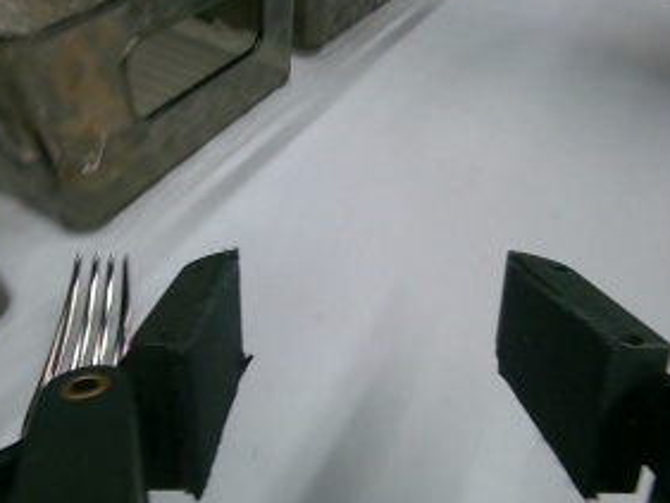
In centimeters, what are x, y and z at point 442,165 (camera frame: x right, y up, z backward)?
(5.1, 4.1, -24.9)

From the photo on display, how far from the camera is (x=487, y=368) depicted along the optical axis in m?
0.175

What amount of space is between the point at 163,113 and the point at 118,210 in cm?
4.2

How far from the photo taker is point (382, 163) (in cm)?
24.4

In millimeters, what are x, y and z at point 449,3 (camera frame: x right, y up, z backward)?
(84, 181, -379)

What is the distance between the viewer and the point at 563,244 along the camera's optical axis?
0.728 feet

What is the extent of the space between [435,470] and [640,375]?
9.5cm

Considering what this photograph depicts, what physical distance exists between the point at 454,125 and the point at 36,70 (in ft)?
0.647

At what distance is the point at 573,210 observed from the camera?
23.7 centimetres

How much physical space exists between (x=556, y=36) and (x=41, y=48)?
13.27 inches

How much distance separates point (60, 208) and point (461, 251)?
154mm

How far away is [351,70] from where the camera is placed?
0.300 metres

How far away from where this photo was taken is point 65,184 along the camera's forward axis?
176 millimetres

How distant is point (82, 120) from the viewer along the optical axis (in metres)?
0.166

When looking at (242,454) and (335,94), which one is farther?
(335,94)

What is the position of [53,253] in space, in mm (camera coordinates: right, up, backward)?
(-102, -1, -185)

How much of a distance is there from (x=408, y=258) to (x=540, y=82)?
182 millimetres

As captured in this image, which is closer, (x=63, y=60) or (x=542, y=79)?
(x=63, y=60)

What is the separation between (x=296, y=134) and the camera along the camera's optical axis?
251 millimetres

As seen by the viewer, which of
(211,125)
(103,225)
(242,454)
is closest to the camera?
(242,454)

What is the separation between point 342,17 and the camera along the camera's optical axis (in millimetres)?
315

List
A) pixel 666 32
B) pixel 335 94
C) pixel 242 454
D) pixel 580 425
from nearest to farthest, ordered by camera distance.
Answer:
pixel 580 425 → pixel 242 454 → pixel 335 94 → pixel 666 32

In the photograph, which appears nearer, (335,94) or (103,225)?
(103,225)
